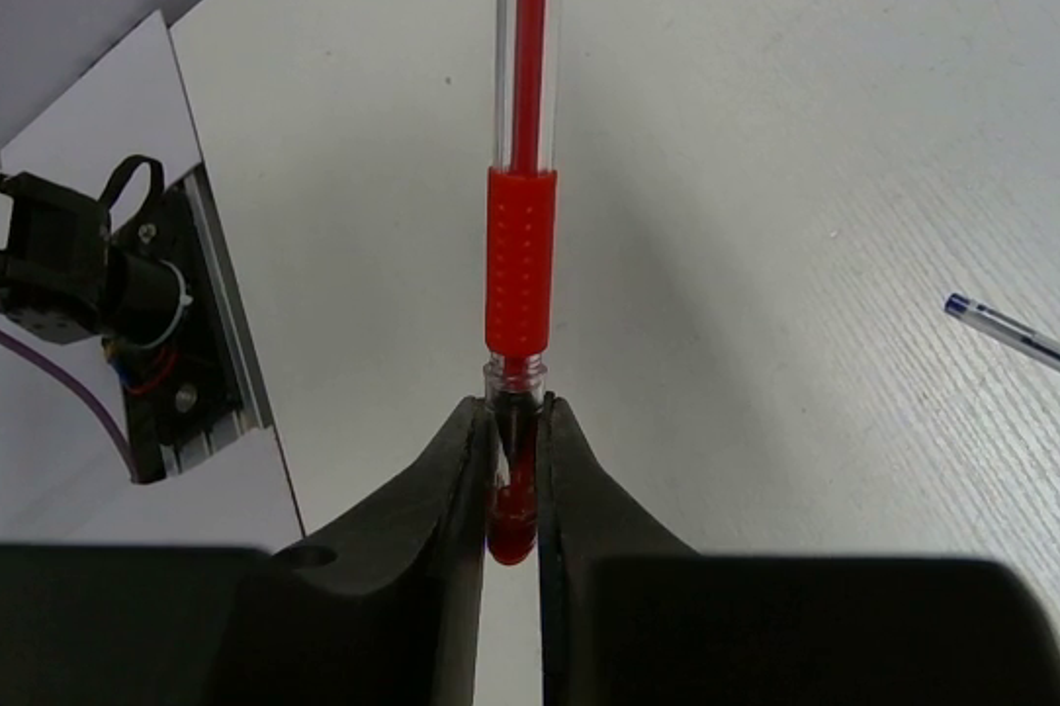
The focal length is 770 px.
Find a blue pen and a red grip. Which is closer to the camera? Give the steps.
Blue pen: at (976, 313), depth: about 33.9 cm
Red grip: at (521, 200), depth: about 11.7 cm
Depths: 11.7 < 33.9
Closer: red grip
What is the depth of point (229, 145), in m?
0.596
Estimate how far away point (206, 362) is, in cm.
52.9
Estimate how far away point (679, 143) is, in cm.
43.0
